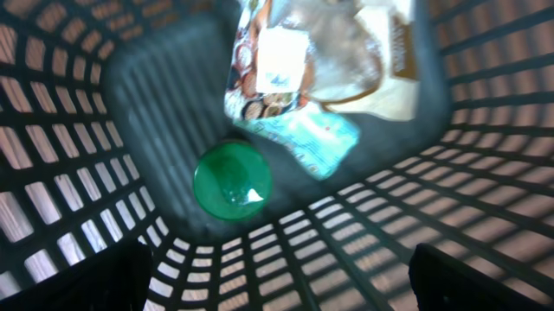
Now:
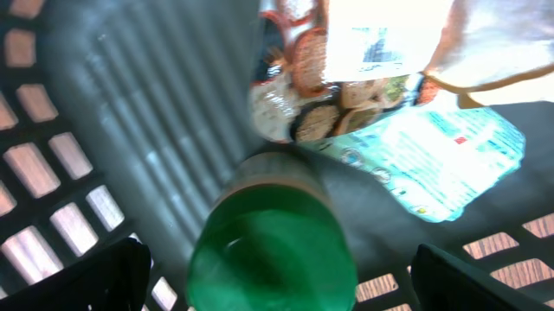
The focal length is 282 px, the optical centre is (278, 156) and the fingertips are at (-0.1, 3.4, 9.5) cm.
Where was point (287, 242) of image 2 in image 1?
[240, 160]
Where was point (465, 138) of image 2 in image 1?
[328, 127]
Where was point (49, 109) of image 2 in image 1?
[104, 107]
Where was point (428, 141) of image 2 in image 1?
[310, 128]
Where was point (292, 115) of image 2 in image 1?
[242, 106]
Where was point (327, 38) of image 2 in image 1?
[256, 74]
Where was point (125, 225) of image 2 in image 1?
[139, 181]
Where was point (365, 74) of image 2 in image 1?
[272, 89]
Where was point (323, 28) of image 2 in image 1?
[255, 71]
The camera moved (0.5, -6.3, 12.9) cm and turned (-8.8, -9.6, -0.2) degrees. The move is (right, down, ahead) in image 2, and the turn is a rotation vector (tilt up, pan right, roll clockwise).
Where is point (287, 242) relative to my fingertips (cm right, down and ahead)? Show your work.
Match in image 1: (240, 160)
Lens distortion: small
Without the rotation = (240, 160) rotated by (8.8, 9.6, 0.2) degrees = (287, 116)
Disparity in y = 116 − 242 = -126 px
Pixels from centre = 116 − 156 = -40 px
Depth = (focal length × move down − pixels from centre × move ahead) ÷ disparity = (282 × (-6.3) − (-40) × 12.9) ÷ (-126) = (-1776.6 − (-516)) ÷ (-126) = -1260.6 ÷ (-126) = 10.0 cm
Right of the camera = (x − centre x) × depth ÷ focal length = (287 − 278) × 10.0 ÷ 282 = 0.3 cm
Down from the camera = (y − centre y) × depth ÷ focal length = (242 − 156) × 10.0 ÷ 282 = 3.0 cm
Offset = (right, down, depth) − fingertips = (0.3, 3.0, 10.0) − (-0.1, 3.4, 9.5) = (0.4, -0.4, 0.5) cm
Between the fingers? maybe
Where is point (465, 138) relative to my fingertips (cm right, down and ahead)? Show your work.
Match in image 1: (328, 127)
Lens distortion: small
Without the rotation = (328, 127) rotated by (8.8, 9.6, 0.2) degrees = (381, 80)
Disparity in x = 381 − 465 = -84 px
Pixels from centre = 381 − 278 = 103 px
Depth = (focal length × move right − pixels from centre × move ahead) ÷ disparity = (282 × 0.5 − 103 × 12.9) ÷ (-84) = (141 − 1328.7) ÷ (-84) = -1187.7 ÷ (-84) = 14.1 cm
Right of the camera = (x − centre x) × depth ÷ focal length = (465 − 278) × 14.1 ÷ 282 = 9.3 cm
Down from the camera = (y − centre y) × depth ÷ focal length = (138 − 156) × 14.1 ÷ 282 = -0.9 cm
Offset = (right, down, depth) − fingertips = (9.3, -0.9, 14.1) − (-0.1, 3.4, 9.5) = (9.4, -4.3, 4.6) cm
Between the fingers? no
